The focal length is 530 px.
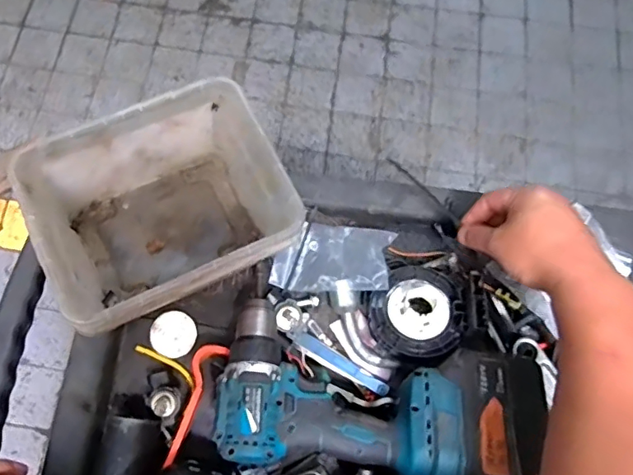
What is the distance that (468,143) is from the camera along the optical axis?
5.793ft

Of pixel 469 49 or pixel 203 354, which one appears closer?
pixel 203 354

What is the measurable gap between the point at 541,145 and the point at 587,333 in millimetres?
1604

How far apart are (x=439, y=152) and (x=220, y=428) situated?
1456 millimetres

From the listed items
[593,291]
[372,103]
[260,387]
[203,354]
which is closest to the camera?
[593,291]

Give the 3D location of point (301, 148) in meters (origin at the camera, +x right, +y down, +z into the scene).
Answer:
(-0.054, -0.284, 1.709)

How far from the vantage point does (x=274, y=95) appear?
176.1 centimetres

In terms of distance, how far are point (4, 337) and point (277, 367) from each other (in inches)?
10.49

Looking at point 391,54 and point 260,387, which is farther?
point 391,54

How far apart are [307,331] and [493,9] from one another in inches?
71.18

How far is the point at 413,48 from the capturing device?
1.882 m

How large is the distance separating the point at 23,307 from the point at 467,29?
1.818 meters

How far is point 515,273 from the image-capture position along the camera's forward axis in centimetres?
45.3

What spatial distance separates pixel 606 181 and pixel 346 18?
1.005 metres

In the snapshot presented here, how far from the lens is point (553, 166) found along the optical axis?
181.2 centimetres

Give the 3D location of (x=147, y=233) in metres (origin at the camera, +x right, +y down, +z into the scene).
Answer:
(-0.169, -0.003, 0.516)

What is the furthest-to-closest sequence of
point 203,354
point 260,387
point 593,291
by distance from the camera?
1. point 203,354
2. point 260,387
3. point 593,291

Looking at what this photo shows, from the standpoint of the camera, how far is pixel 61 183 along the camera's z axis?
0.459 meters

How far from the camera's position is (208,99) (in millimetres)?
464

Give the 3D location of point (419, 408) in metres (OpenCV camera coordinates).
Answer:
(0.082, 0.140, 0.452)

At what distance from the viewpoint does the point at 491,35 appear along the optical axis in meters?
1.915

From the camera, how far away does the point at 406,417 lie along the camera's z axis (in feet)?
1.503

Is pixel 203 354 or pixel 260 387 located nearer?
pixel 260 387
